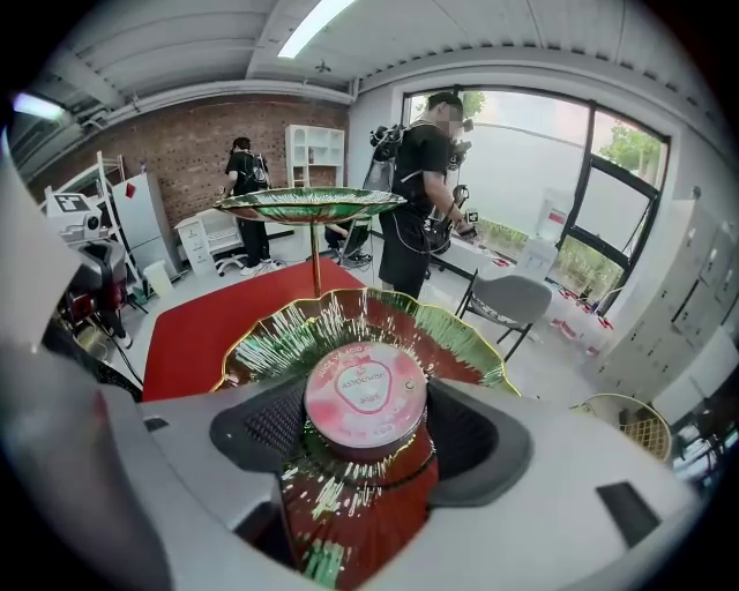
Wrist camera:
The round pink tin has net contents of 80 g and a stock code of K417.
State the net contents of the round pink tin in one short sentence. The round pink tin has net contents of 80 g.
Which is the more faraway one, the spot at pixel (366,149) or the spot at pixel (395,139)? the spot at pixel (366,149)
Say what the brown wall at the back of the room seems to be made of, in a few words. Brick
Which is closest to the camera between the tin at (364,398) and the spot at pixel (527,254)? the tin at (364,398)
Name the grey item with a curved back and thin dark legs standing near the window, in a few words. A chair
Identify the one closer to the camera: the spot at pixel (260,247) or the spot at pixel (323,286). the spot at pixel (323,286)
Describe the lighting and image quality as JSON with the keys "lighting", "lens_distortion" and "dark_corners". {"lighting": "bright, from windows and ceiling lights", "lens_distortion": "strong fisheye", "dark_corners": true}
